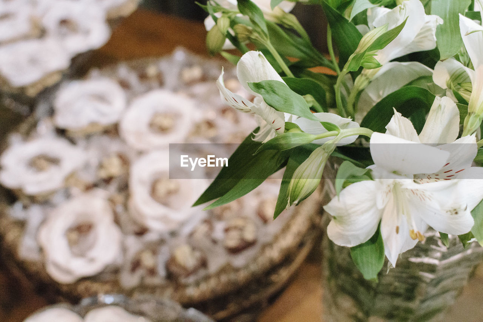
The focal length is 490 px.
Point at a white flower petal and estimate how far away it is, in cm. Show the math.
Location: (405, 154)
Edges: (370, 148), (445, 162)
Size in the image = sqrt((445 - 370)**2 + (162 - 148)**2) = 76 px
Actual size ~ 3.9 cm
Depth = focal length * actual size / size in the image = 490 * 3.9 / 76 = 25.1 cm
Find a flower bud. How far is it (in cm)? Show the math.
Location: (308, 174)
Edges: (287, 207), (329, 143)
Size in the image = sqrt((329 - 287)**2 + (207 - 143)**2) = 77 px
Actual size ~ 4.2 cm
Depth = focal length * actual size / size in the image = 490 * 4.2 / 77 = 26.7 cm
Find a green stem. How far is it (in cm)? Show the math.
Location: (345, 133)
Edges: (313, 139), (373, 131)
Size in the image = sqrt((373 - 313)**2 + (139 - 131)**2) = 61 px
Actual size ~ 3.2 cm
Depth = focal length * actual size / size in the image = 490 * 3.2 / 61 = 25.7 cm
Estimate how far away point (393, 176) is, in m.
0.263
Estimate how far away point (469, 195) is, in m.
0.257
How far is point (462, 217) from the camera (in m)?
0.257
